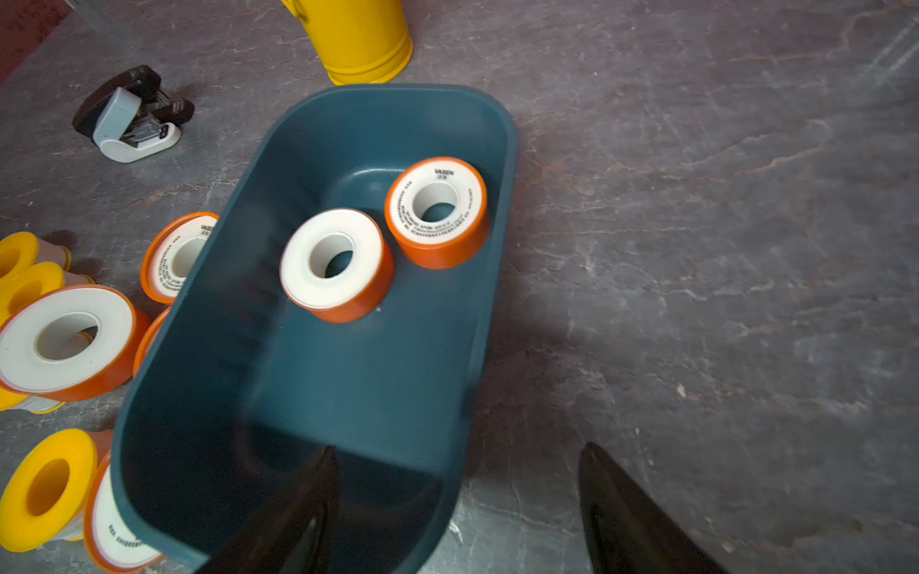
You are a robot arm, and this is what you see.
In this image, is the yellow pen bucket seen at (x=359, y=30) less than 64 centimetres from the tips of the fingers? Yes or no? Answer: yes
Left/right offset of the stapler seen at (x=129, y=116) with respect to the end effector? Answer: 30.6 centimetres to the left
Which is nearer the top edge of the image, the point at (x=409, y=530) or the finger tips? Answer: the finger tips
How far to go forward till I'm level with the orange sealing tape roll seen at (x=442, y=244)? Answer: 12.8 centimetres
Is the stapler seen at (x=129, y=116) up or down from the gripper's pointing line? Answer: up
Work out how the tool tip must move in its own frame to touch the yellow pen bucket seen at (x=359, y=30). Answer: 8.3 centimetres to the left, then 14.3 centimetres up, then 27.0 centimetres forward
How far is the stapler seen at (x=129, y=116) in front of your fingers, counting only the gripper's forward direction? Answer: 26.9 centimetres
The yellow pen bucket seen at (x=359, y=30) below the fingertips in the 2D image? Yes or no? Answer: no
